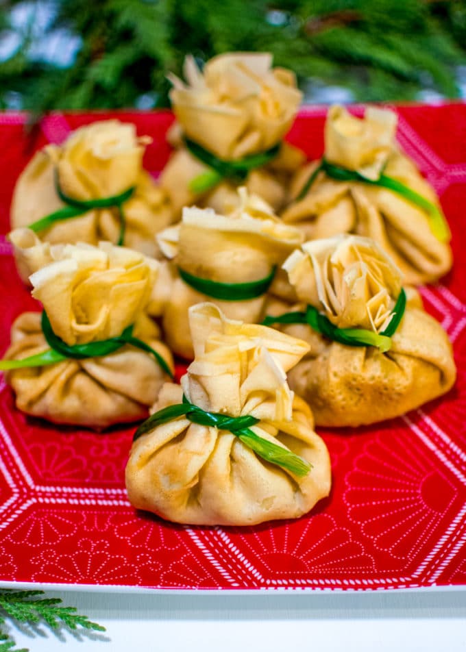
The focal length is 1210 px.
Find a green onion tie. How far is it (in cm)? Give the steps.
Pixel: (233, 428)
Endpoints: (159, 410), (310, 465)
Size in the image = √((310 − 159)² + (465 − 410)²) = 161 px
Real size ≈ 5.2 cm
Distance from the camera = focal length × real size / size in the image = 1210 × 5.2 / 161 = 39.1 cm
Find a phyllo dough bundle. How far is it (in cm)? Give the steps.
Pixel: (231, 433)
Endpoints: (208, 523), (255, 326)
Size in the image = √((255 − 208)² + (523 − 326)²) = 203 px
Real size ≈ 6.6 cm
Distance from the camera = focal length × real size / size in the image = 1210 × 6.6 / 203 = 39.3 cm
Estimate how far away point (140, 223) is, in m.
0.496
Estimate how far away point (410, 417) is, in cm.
44.0
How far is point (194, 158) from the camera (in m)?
0.506
